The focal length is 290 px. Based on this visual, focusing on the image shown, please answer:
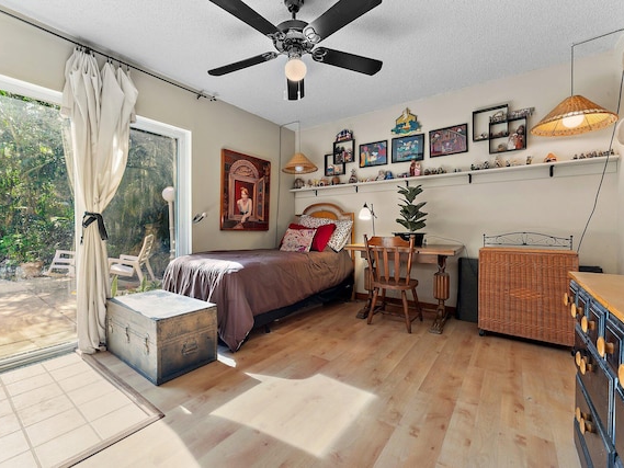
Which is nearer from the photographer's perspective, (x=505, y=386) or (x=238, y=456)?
(x=238, y=456)

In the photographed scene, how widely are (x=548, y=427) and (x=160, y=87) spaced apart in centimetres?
378

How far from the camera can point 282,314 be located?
2696 mm

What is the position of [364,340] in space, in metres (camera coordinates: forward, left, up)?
(2.50, -0.44, -0.90)

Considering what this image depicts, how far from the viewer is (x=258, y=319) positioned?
246 cm

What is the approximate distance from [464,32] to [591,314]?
2.18m

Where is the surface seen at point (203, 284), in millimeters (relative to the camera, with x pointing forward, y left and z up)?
(2369, 889, -411)

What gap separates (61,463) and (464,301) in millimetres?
3157

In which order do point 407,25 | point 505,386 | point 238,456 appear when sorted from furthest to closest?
point 407,25
point 505,386
point 238,456

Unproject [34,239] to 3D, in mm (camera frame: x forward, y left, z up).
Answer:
(2150, 2092, -41)

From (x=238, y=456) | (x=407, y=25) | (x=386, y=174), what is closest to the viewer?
(x=238, y=456)

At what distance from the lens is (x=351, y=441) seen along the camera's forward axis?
134 centimetres

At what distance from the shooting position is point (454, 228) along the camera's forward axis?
3.26 meters

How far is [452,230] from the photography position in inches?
129

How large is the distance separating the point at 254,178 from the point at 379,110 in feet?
5.95

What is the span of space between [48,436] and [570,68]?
447 cm

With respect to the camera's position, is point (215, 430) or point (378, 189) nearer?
point (215, 430)

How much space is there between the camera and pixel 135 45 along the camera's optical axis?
2355 millimetres

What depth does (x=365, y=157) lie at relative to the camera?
3.83m

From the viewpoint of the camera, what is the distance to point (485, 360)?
216 centimetres

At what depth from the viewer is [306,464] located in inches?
47.2

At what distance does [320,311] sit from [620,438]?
2.70 m

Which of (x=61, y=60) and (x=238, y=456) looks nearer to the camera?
(x=238, y=456)
